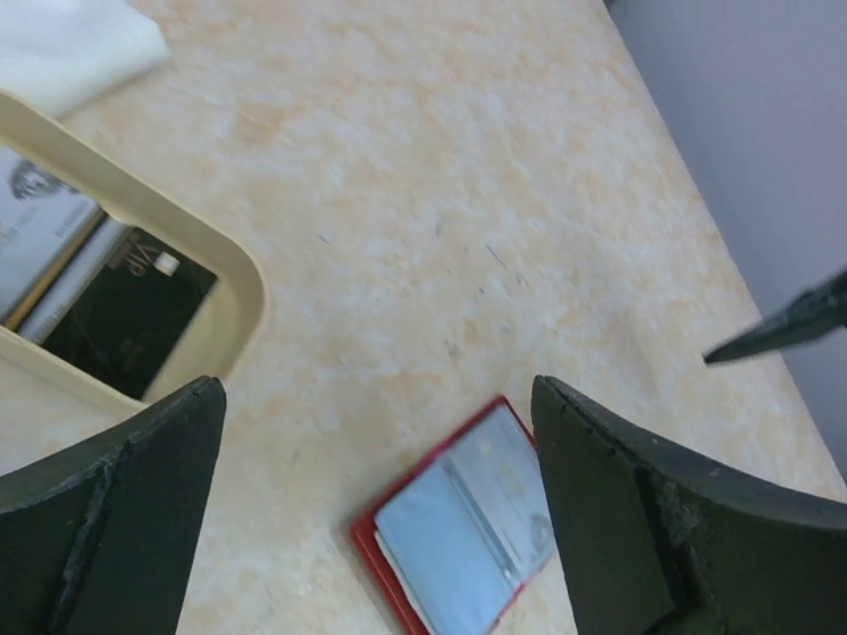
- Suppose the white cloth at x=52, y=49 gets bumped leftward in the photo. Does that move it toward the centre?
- no
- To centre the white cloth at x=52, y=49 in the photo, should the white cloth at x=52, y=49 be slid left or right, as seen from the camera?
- right
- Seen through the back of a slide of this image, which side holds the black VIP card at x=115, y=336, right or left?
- right
